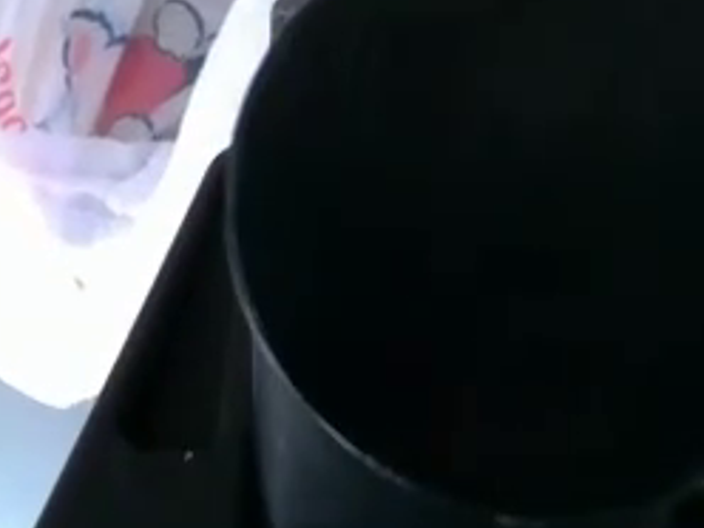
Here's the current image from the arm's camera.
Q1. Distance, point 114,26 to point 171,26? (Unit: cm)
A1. 2.6 cm

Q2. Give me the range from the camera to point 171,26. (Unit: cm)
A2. 35.2 cm

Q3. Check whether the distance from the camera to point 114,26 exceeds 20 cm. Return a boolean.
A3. True

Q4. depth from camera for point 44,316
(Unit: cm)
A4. 27.3 cm

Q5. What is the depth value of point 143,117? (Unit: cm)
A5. 35.3 cm

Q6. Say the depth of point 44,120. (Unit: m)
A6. 0.358 m

